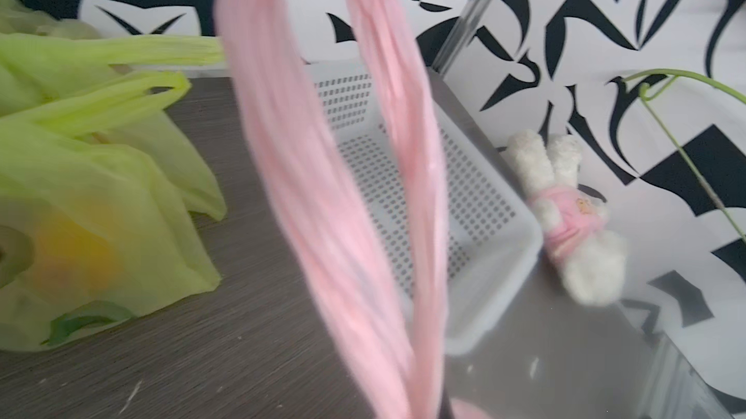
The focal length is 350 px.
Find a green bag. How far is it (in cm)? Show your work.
Position in the image: (55, 244)
Edges: (30, 109), (68, 340)
Apparent size = sqrt((68 - 30)^2 + (340 - 109)^2) = 234 px
Actual size: about 14.8 cm
Distance = focal length * actual size / apparent size = 350 * 14.8 / 234 = 22.1 cm
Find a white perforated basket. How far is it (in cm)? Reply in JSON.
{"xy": [497, 238], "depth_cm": 52.4}
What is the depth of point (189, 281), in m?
0.293
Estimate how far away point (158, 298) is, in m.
0.275
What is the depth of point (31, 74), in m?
0.221
